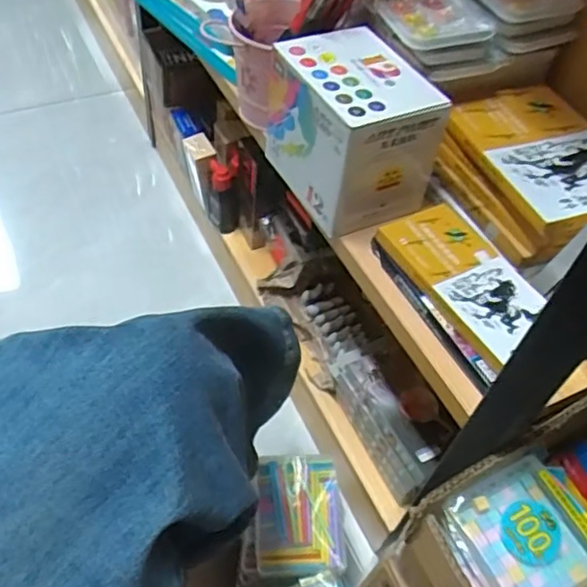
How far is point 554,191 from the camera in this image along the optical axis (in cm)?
55.8

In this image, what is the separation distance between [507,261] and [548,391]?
7.26 inches

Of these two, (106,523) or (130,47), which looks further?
(130,47)

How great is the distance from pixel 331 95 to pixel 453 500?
36.0cm

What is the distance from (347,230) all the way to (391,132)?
112 mm

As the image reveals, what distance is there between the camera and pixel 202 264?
3.422 ft

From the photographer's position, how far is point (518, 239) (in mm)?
565

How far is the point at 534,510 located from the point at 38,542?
35.5cm

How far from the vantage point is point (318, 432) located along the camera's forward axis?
0.868 m

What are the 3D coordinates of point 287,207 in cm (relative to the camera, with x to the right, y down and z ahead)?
(-0.8, -12.2, 85.9)

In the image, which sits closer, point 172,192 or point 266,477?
point 266,477

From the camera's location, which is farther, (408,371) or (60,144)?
(60,144)

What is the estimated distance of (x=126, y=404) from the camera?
0.336m

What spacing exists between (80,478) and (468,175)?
0.468 meters

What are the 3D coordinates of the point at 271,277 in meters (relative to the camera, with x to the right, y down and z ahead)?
(-0.032, -0.023, 0.882)

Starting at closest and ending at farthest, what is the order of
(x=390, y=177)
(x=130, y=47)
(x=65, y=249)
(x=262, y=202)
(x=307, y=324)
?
1. (x=390, y=177)
2. (x=307, y=324)
3. (x=262, y=202)
4. (x=65, y=249)
5. (x=130, y=47)

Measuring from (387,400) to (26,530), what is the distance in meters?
0.456

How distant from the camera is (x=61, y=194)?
112.4 centimetres

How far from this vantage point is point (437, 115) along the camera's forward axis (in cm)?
54.9

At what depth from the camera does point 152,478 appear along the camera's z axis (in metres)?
0.333

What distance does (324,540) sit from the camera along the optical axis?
1.970 ft

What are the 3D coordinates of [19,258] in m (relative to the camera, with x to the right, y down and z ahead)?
(-0.470, -0.061, 1.044)

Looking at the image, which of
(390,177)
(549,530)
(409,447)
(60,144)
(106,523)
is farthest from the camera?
(60,144)
